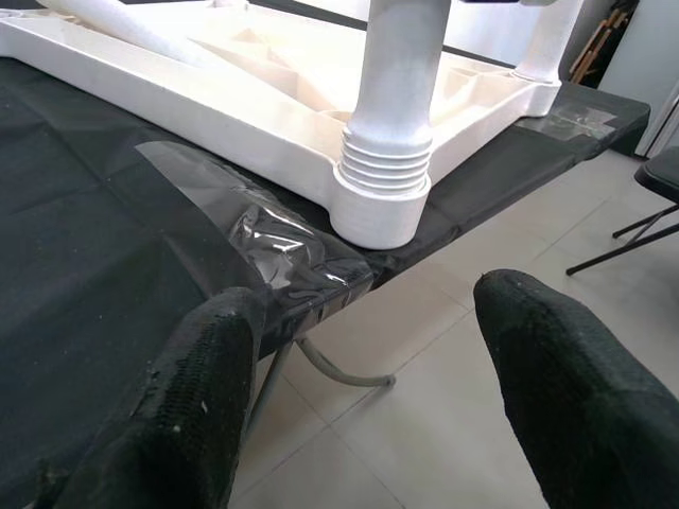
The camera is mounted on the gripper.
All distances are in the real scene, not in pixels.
The distance from the spot at pixel (159, 244) to the spot at pixel (14, 476) is 11 centimetres.
The actual distance between the spot at pixel (148, 267) and the spot at pixel (369, 175) is close to 12 centimetres.
Seen from the camera, of the spot at pixel (375, 396) and the spot at pixel (170, 390) the further one is the spot at pixel (375, 396).
From where the picture was taken, the spot at pixel (148, 267) is about 20 centimetres away.
Of the pair the spot at pixel (14, 476) and the spot at pixel (159, 244), the one farther out is the spot at pixel (159, 244).
From where the picture was taken, the spot at pixel (383, 400) is about 89 centimetres away.
The distance separating the spot at pixel (383, 400) and the spot at pixel (170, 390) is roughly 88 centimetres.
